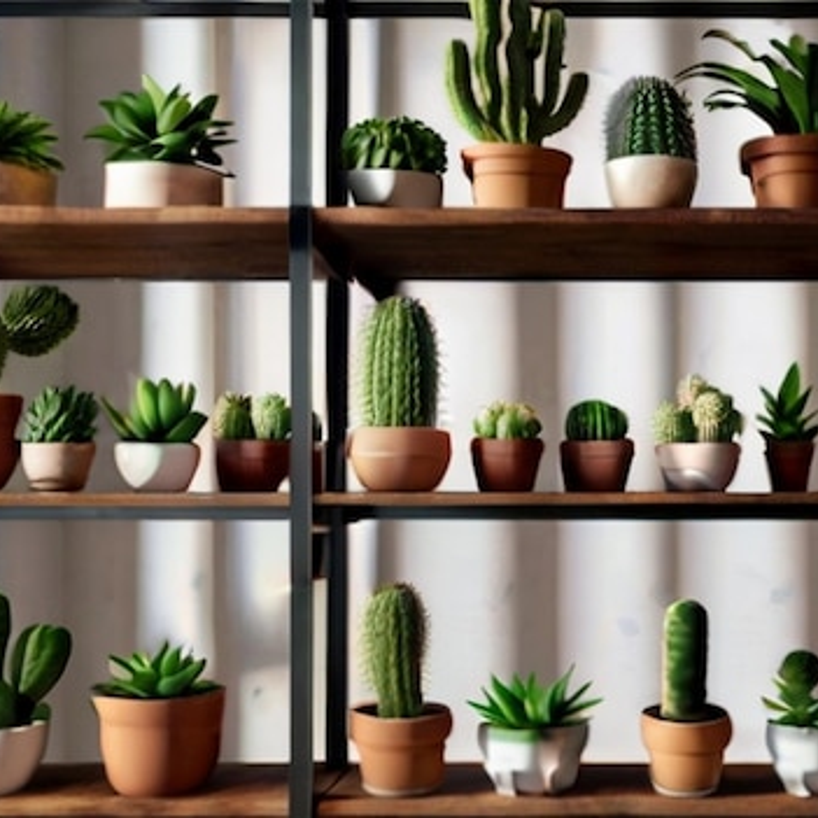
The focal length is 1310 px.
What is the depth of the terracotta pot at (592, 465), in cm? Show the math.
Endpoints: (560, 464), (632, 464)
Actual span ~ 8.8 cm
Span in the image = 632 - 560 = 72 px
Distance = focal length * actual span / span in the image = 1310 * 8.8 / 72 = 160.1 cm
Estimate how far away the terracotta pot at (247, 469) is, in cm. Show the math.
Endpoints: (215, 465), (289, 465)
Actual span ~ 9.2 cm
Span in the image = 289 - 215 = 74 px
Distance = focal length * actual span / span in the image = 1310 * 9.2 / 74 = 162.9 cm
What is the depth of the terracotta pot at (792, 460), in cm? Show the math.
Endpoints: (789, 439), (789, 493)
Actual span ~ 6.7 cm
Span in the image = 493 - 439 = 54 px
Distance = focal length * actual span / span in the image = 1310 * 6.7 / 54 = 162.5 cm
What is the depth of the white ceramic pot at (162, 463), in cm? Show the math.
Endpoints: (114, 461), (199, 463)
Actual span ~ 10.3 cm
Span in the image = sqrt((199 - 114)**2 + (463 - 461)**2) = 85 px
Distance = focal length * actual span / span in the image = 1310 * 10.3 / 85 = 158.7 cm
